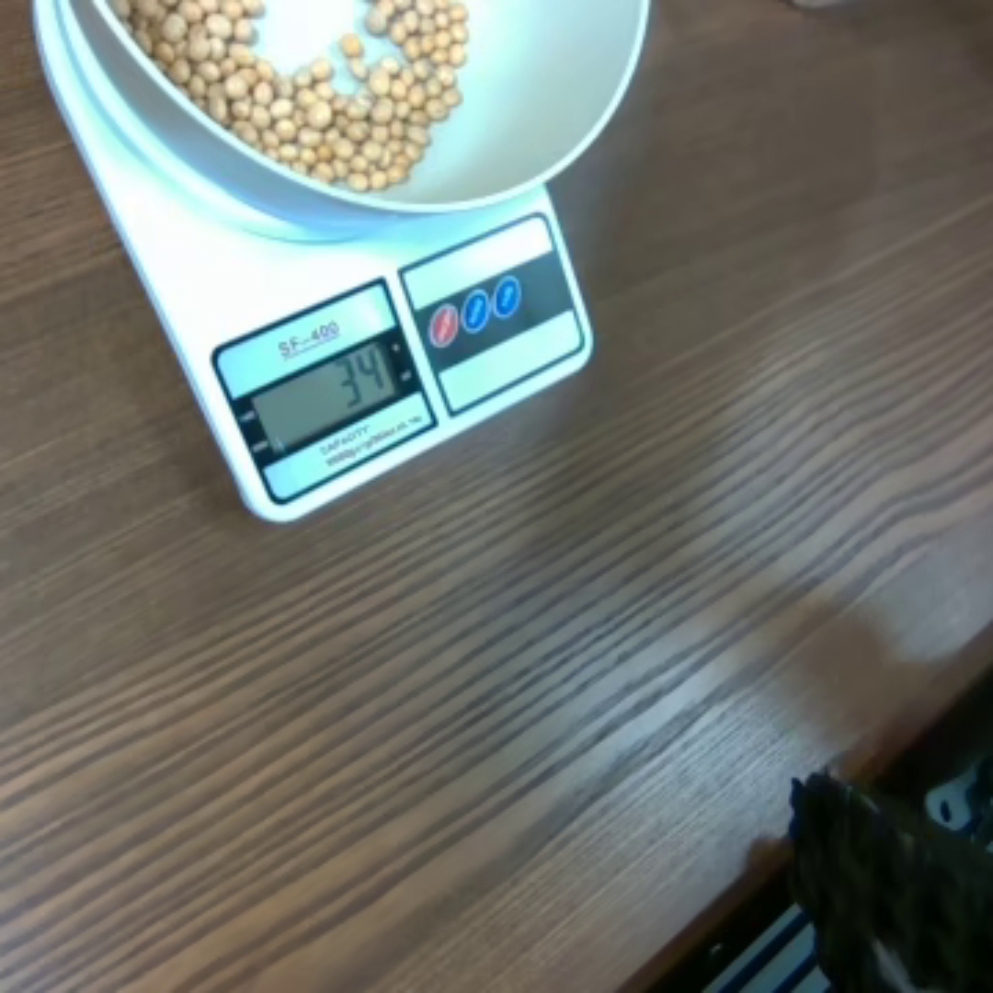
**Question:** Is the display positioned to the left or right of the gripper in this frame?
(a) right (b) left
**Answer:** b

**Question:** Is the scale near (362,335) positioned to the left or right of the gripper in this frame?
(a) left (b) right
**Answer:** a

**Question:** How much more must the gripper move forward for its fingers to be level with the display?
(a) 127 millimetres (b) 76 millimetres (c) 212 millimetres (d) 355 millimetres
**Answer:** c

